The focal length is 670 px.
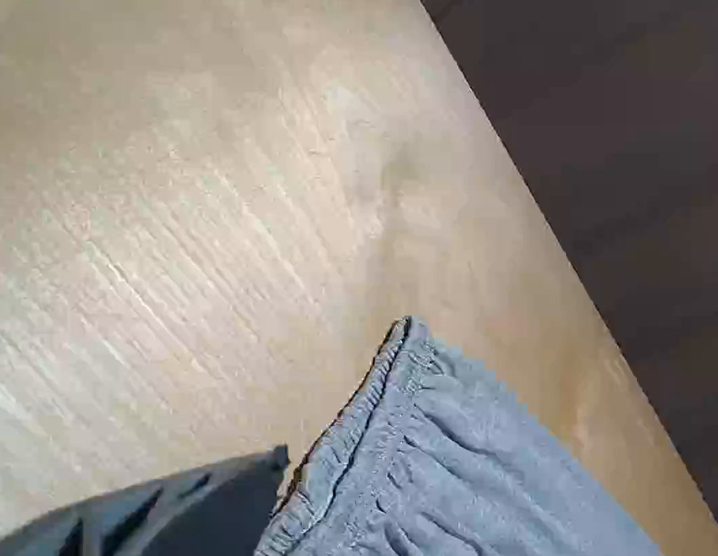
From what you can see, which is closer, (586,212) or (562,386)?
(562,386)

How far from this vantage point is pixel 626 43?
92.0cm

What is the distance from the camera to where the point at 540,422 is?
15.86 inches

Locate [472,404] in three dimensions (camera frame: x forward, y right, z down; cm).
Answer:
(34.0, 5.5, 6.6)

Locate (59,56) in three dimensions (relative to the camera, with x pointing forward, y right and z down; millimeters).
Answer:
(244, -107, -77)

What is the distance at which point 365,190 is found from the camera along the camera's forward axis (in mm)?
359

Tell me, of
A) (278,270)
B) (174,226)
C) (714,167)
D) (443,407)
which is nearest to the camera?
(174,226)

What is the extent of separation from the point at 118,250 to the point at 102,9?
10.1 cm

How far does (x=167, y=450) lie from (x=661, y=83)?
3.052ft

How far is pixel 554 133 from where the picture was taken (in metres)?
1.024

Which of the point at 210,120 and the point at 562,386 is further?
the point at 562,386

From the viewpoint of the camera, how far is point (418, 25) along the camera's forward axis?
0.486 metres

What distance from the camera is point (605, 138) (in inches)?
39.01

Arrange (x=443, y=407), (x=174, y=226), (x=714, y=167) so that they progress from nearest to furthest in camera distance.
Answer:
1. (x=174, y=226)
2. (x=443, y=407)
3. (x=714, y=167)

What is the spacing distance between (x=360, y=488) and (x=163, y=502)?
181mm

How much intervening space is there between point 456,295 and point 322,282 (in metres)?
0.108

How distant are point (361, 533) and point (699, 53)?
902 mm

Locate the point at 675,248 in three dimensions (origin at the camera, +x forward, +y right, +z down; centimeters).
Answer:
(101.5, 51.0, -5.0)

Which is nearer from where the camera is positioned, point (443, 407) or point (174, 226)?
point (174, 226)

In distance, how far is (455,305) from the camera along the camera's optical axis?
1.252 ft

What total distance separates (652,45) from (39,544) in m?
1.016

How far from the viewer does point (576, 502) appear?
38.3cm

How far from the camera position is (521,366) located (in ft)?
1.358
